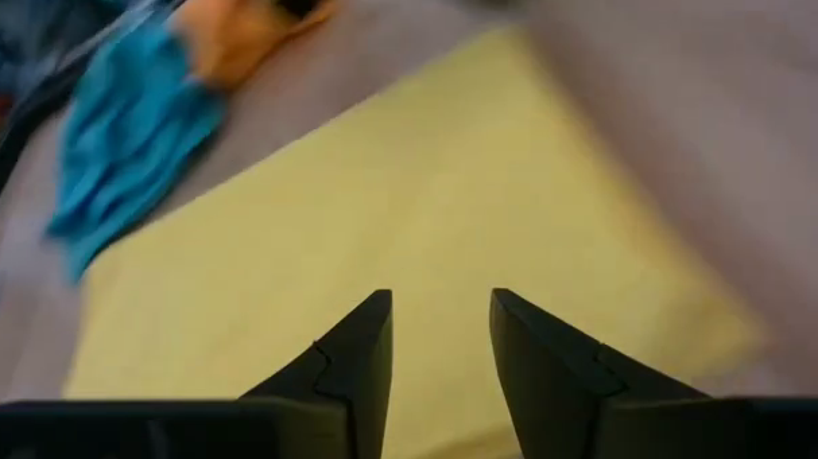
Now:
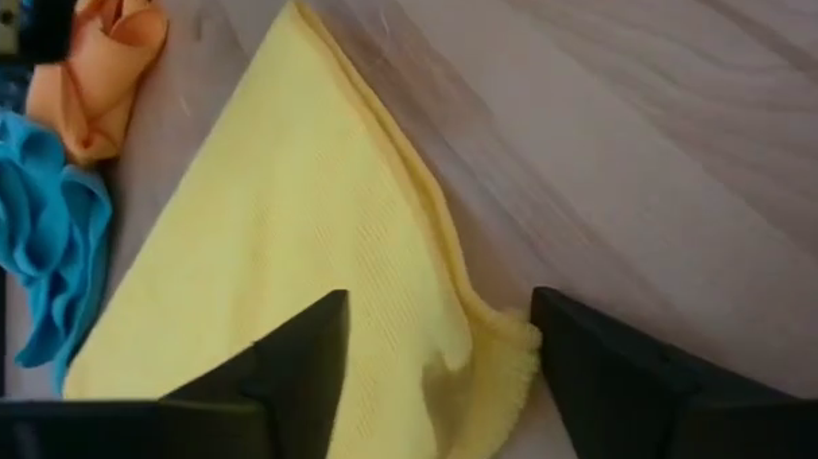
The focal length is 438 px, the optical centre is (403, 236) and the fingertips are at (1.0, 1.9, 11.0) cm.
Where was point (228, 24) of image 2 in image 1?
[405, 28]
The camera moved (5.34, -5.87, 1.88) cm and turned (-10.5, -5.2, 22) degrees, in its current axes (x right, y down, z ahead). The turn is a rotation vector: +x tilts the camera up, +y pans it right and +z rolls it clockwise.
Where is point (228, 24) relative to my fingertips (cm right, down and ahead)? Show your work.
In image 1: (405, 28)
Lens distortion: small
Without the rotation = (405, 28) rotated by (10.5, 5.2, -22) degrees = (343, -69)
Disparity in x = 343 - 228 = 115 px
Pixels from centre = 343 - 403 = -60 px
Depth = (focal length × move right - pixels from centre × move ahead) / disparity = (438 × 5.34 - (-60) × 1.88) / 115 = (2338.92 - (-112.8)) / 115 = 2451.72 / 115 = 21.3 cm
Right of the camera = (x - centre x) × depth / focal length = (228 - 403) × 21.3 / 438 = -8.5 cm
Down from the camera = (y - centre y) × depth / focal length = (24 - 236) × 21.3 / 438 = -10.3 cm
Offset = (right, down, depth) - fingertips = (-8.5, -10.3, 21.3) - (1.0, 1.9, 11.0) = (-9.5, -12.2, 10.3) cm
Between the fingers? no
